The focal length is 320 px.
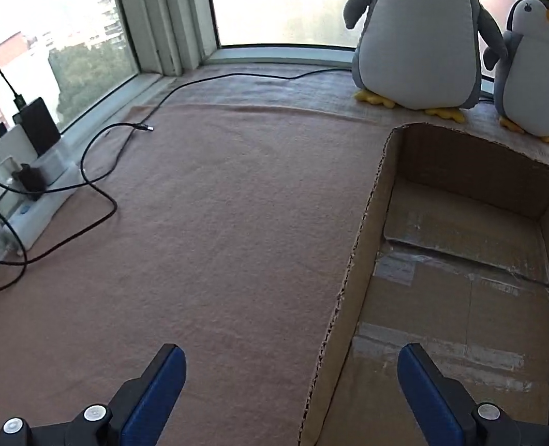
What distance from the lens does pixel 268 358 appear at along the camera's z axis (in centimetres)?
18.9

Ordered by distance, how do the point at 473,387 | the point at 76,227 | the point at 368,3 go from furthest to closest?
the point at 368,3
the point at 76,227
the point at 473,387

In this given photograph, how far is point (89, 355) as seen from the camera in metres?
0.199

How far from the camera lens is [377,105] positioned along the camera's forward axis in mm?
394

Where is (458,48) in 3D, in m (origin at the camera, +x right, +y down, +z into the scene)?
(0.222, -0.227, 0.306)

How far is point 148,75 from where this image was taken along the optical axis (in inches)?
20.77

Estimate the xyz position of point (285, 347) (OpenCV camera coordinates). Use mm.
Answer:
(6, 80, 193)

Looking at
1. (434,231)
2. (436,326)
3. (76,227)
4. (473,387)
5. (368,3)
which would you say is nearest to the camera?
(473,387)

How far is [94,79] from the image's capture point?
1.449ft

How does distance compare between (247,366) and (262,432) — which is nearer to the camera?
(262,432)

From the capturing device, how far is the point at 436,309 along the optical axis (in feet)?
0.628

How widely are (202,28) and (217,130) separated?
0.296 metres

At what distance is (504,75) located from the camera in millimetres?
323

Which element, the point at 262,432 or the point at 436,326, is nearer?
the point at 262,432

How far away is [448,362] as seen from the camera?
0.164m

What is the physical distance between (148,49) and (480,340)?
2.101ft

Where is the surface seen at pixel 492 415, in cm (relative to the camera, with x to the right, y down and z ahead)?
(5.9, 5.0, 5.9)

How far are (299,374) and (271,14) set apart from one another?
0.572 meters

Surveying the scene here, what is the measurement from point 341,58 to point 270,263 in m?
0.413

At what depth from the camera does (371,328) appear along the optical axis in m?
0.189

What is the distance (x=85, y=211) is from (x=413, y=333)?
1.104ft

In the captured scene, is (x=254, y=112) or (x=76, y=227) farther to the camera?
(x=254, y=112)

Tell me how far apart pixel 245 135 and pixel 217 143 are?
34 millimetres
